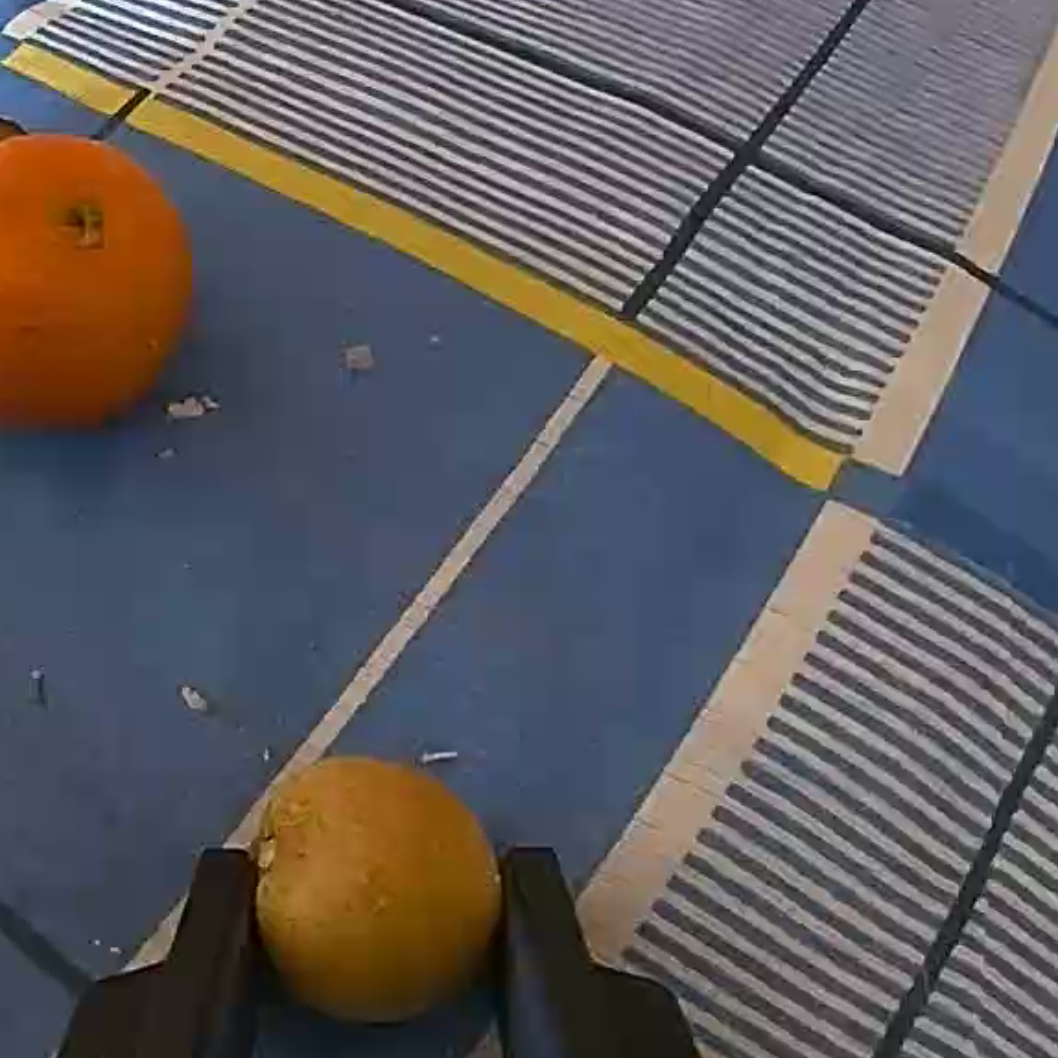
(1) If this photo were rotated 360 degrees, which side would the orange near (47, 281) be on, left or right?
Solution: left
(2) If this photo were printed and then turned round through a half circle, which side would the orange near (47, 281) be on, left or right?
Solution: right
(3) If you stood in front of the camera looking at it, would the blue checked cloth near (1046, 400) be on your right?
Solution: no
